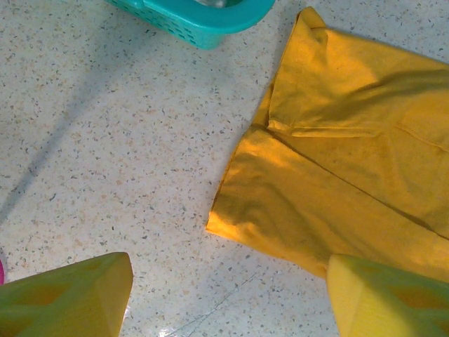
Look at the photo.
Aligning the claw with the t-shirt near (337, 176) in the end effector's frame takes 0.099 m to the right and 0.048 m down.
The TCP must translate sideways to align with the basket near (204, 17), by 0.014 m to the left.
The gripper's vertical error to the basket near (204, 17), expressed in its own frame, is 0.079 m up.
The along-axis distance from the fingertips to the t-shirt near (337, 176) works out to 0.154 m.
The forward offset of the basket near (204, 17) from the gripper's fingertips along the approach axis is 0.099 m.
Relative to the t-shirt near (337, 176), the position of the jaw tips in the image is lower.
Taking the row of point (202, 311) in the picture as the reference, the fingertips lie above it.
